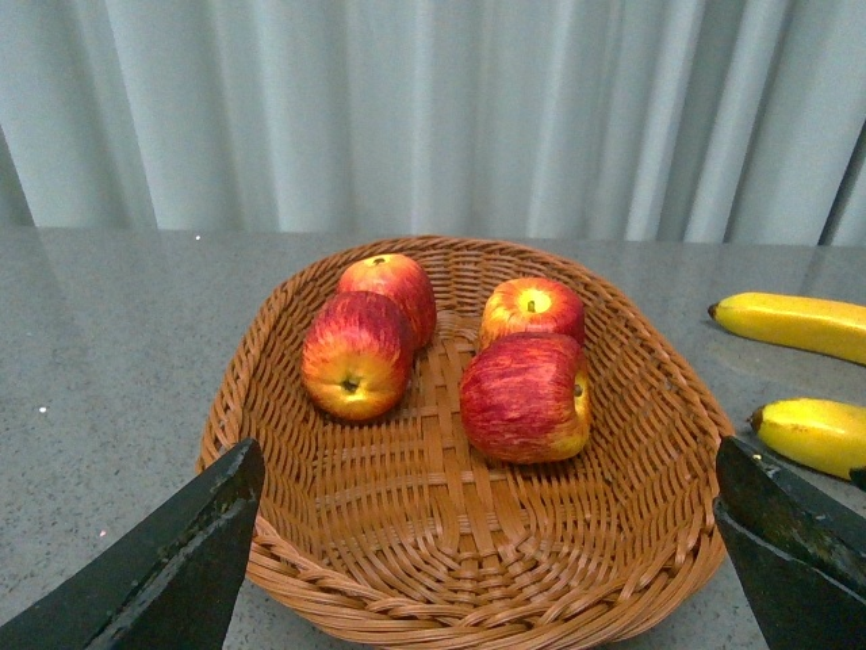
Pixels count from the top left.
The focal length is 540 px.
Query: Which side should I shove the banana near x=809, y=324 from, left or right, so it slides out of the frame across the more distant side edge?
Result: Right.
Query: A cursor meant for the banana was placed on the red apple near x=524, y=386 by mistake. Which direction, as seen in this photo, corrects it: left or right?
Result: Right.
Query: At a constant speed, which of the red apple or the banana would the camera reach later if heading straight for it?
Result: The banana.
